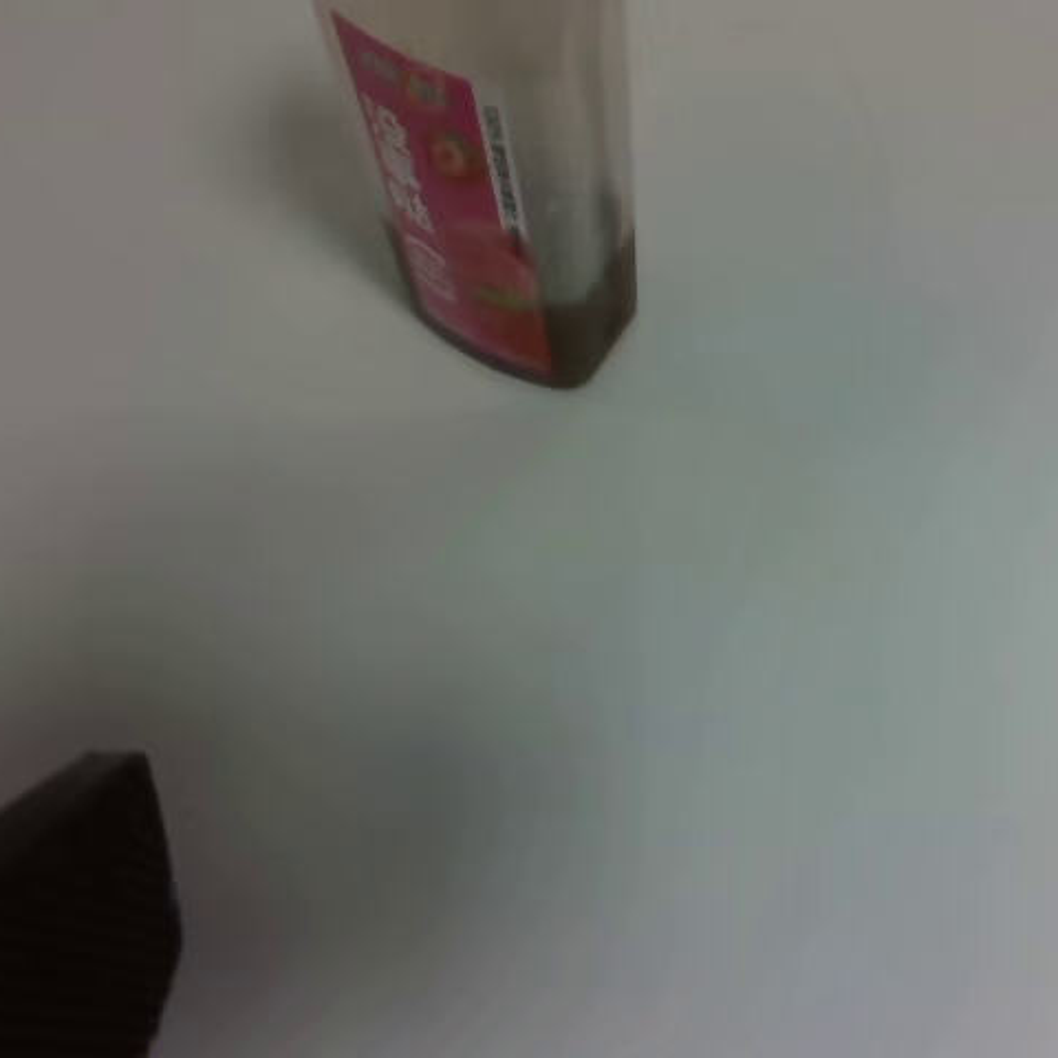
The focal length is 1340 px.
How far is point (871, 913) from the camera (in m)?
0.271
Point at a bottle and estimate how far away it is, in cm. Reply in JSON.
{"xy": [488, 100], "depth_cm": 24.3}
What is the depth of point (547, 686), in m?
0.292
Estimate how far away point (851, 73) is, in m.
0.388
